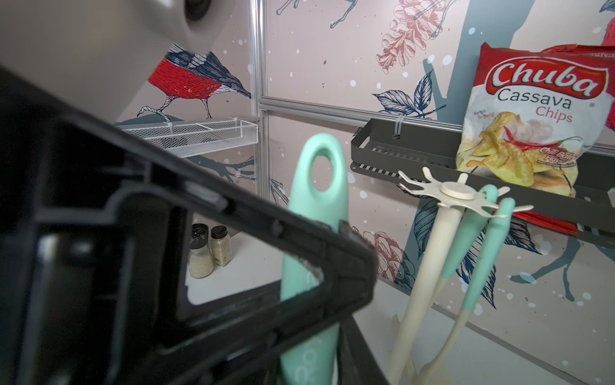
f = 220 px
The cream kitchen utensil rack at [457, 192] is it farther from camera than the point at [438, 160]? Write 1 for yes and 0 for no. 0
